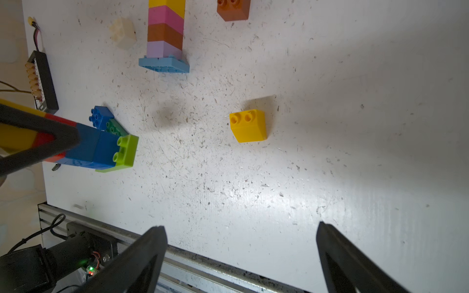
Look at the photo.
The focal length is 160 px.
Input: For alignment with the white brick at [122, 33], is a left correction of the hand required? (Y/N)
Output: Y
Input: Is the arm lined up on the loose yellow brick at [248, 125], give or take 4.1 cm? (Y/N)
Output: Y
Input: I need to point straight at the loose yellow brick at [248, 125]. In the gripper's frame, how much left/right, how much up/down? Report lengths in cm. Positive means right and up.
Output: (1.0, 2.7)
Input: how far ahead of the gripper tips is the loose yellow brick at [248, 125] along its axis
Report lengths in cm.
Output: 9.9
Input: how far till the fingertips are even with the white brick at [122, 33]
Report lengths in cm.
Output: 24.6
